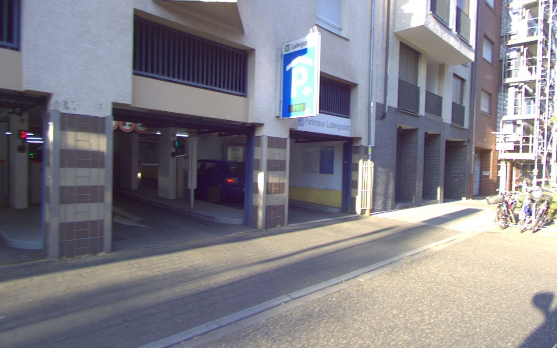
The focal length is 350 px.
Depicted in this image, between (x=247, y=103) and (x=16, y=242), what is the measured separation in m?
4.70

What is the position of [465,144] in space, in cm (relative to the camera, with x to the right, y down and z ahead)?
(921, -141, 1749)

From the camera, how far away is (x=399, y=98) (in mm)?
12065

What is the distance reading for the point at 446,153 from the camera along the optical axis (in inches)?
596

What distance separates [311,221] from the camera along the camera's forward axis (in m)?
8.96

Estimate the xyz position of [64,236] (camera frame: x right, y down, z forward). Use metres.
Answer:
(-3.05, 0.86, 5.06)

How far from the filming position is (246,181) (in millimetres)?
8240

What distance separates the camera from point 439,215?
35.4 ft

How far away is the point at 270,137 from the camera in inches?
308

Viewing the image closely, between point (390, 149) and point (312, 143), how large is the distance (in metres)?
2.59

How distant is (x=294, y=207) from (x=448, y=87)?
8.91 metres

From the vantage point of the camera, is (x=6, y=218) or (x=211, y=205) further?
(x=211, y=205)

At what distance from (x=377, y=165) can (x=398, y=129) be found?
190 cm

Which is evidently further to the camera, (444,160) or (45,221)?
(444,160)

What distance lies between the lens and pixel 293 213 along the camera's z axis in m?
10.2

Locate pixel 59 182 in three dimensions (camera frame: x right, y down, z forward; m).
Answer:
(-3.10, 0.11, 5.01)

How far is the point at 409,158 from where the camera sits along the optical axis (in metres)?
13.6

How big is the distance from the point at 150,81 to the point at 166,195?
236 inches

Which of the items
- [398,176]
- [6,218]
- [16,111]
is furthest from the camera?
[398,176]

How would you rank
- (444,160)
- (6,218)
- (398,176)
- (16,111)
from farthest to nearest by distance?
(444,160) → (398,176) → (6,218) → (16,111)

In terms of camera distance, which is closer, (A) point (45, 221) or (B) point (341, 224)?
(A) point (45, 221)

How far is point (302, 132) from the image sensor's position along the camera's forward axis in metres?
9.50

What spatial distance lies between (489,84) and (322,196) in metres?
13.4
